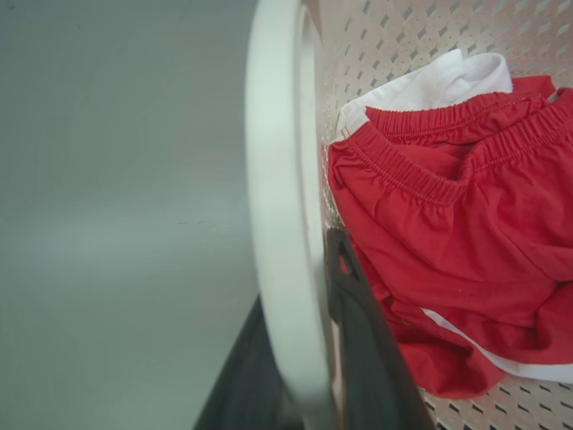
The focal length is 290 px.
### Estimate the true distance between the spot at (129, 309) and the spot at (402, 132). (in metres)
Approximately 0.350 m.

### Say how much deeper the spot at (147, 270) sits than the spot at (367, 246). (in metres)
0.200 m more distance.

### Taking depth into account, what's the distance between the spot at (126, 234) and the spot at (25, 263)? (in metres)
Just about 0.128 m.

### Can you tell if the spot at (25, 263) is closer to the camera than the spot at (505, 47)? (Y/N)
N.

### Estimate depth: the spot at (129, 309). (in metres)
Approximately 0.347 m.

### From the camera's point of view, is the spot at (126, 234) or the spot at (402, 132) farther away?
It would be the spot at (126, 234).

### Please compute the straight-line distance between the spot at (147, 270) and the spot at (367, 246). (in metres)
Straight line: 0.290 m.

